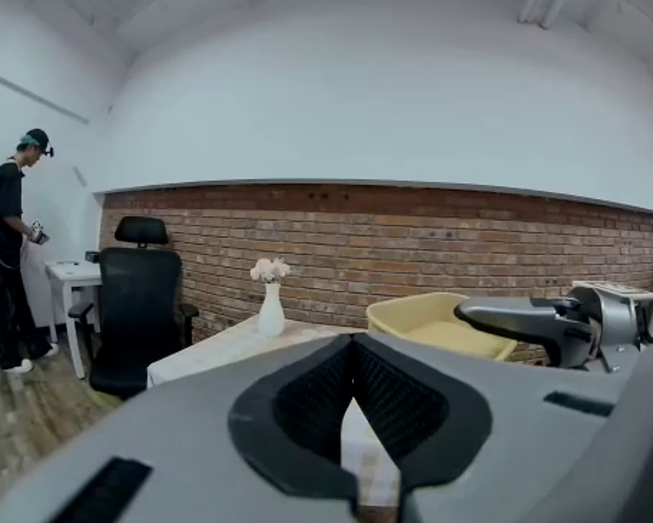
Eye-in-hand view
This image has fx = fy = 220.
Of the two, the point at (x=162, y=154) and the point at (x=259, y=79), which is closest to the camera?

The point at (x=259, y=79).

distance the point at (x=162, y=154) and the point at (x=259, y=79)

0.86 metres.

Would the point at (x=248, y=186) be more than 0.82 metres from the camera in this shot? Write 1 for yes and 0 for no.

1

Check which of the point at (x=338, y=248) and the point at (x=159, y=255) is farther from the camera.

The point at (x=159, y=255).

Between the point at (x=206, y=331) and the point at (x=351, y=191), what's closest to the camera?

The point at (x=351, y=191).

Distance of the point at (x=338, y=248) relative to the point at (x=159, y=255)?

1.22 metres.

